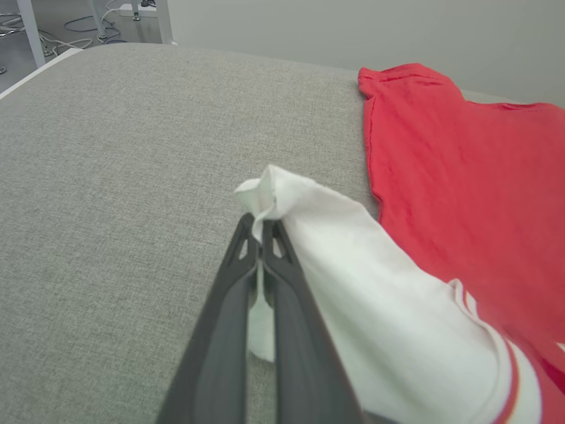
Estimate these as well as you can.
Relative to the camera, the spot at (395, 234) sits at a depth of 19.5 centimetres.
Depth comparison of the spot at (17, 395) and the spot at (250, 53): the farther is the spot at (250, 53).
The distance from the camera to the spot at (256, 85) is 30.0 centimetres.
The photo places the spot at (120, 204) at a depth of 18.6 centimetres.
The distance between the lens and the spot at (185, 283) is 16.2 centimetres.
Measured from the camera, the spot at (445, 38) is 51.7 centimetres away.
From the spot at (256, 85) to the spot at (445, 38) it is 41.6 centimetres.
